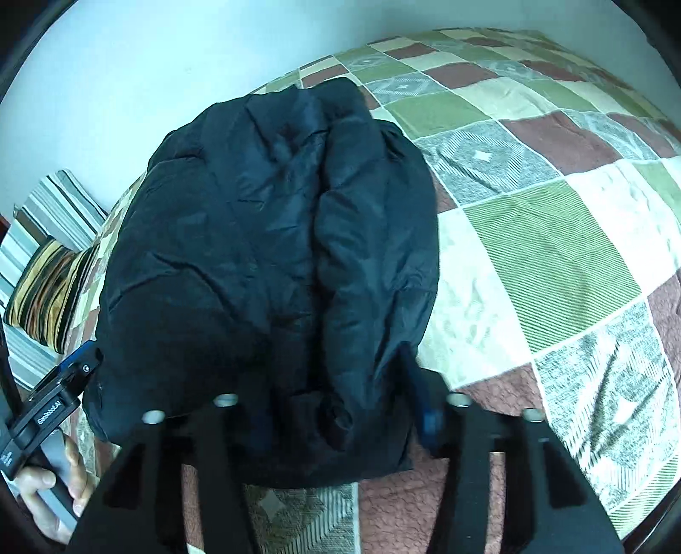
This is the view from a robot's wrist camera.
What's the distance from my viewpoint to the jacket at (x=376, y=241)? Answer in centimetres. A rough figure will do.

~12 centimetres

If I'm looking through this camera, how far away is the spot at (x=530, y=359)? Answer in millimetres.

~102 millimetres

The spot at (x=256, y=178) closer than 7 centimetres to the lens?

No

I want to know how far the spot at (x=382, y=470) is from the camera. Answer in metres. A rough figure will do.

~0.09 metres

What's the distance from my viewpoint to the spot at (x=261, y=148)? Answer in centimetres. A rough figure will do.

~15 centimetres

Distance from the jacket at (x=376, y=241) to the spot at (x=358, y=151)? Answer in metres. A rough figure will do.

~0.06 metres

